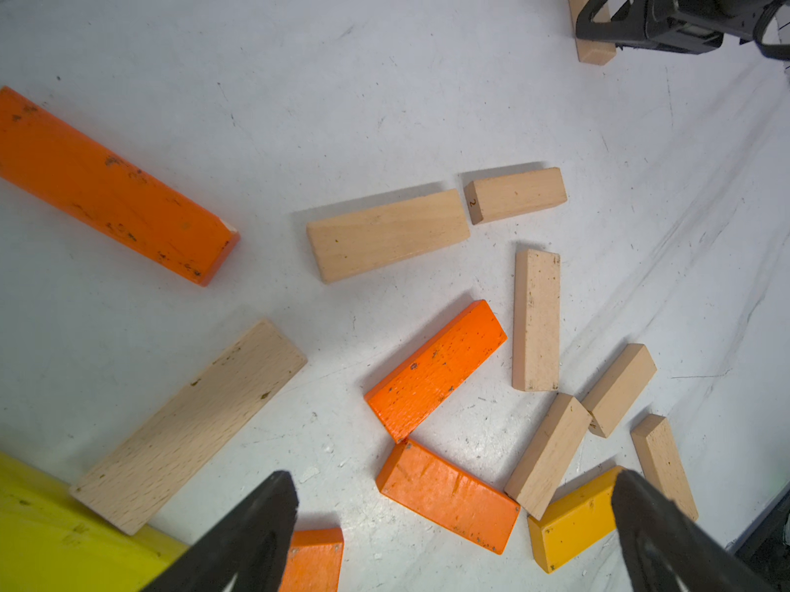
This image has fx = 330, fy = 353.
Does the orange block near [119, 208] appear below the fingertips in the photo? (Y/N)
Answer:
N.
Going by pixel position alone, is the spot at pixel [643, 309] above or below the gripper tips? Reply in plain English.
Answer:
In the image, the spot at pixel [643, 309] is above the gripper tips.
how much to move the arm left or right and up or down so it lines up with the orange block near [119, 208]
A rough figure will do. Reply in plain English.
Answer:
Needs 13 centimeters left and 6 centimeters up to point at the orange block near [119, 208].
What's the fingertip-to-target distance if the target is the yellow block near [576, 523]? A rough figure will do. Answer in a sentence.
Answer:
The yellow block near [576, 523] is 18 centimeters away.
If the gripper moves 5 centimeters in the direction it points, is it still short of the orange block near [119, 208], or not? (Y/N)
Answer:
Y
